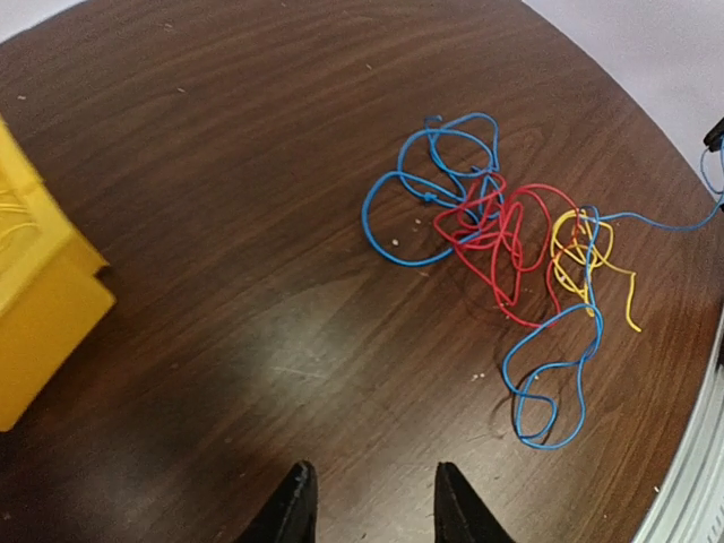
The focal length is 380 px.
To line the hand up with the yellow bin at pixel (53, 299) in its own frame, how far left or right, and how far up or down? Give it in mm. Left: 133mm, up: 31mm
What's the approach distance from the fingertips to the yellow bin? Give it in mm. About 42mm
